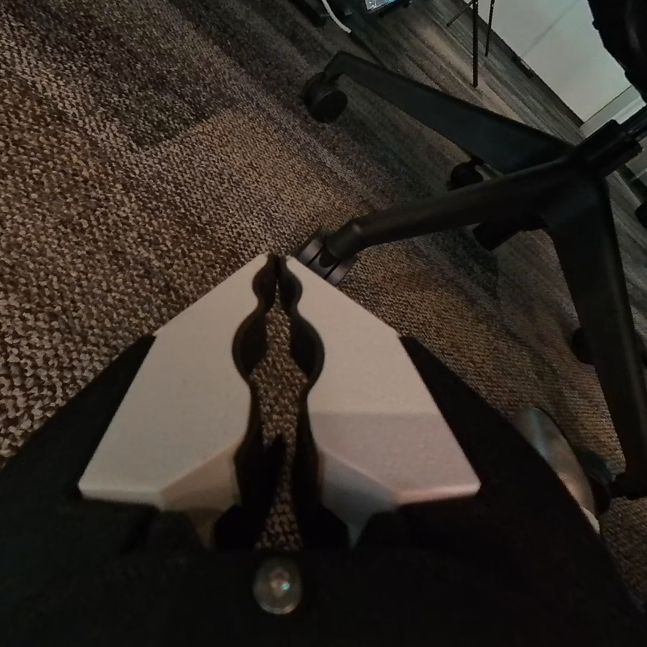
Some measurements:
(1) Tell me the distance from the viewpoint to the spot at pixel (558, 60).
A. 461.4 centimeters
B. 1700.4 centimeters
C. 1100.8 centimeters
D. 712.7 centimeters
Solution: A
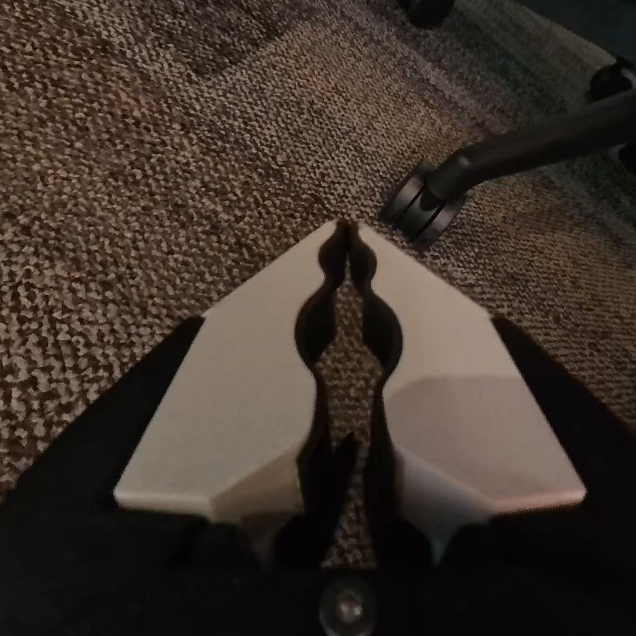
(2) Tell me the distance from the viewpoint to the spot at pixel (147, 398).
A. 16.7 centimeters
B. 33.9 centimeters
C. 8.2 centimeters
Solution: C
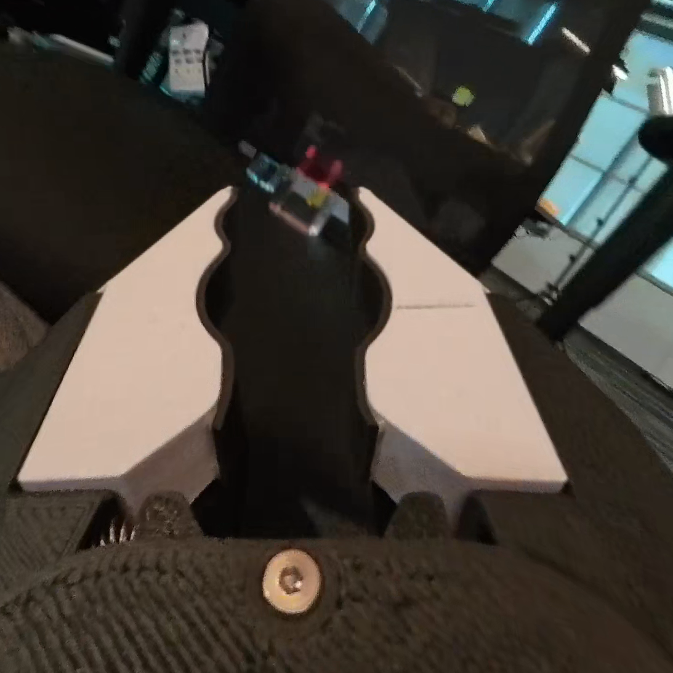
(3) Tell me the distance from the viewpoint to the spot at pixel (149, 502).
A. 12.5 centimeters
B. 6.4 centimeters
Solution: B
